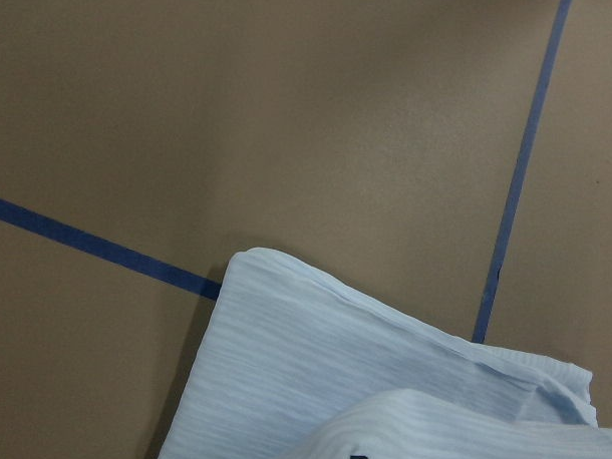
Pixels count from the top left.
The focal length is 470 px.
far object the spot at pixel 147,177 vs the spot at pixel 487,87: the spot at pixel 487,87
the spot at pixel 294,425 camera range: 27 centimeters
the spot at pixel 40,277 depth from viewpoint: 24 centimeters
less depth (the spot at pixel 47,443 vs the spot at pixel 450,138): the spot at pixel 47,443
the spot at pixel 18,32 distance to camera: 25 centimeters
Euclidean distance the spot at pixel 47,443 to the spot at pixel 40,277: 8 centimeters
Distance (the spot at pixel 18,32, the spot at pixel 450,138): 27 centimeters
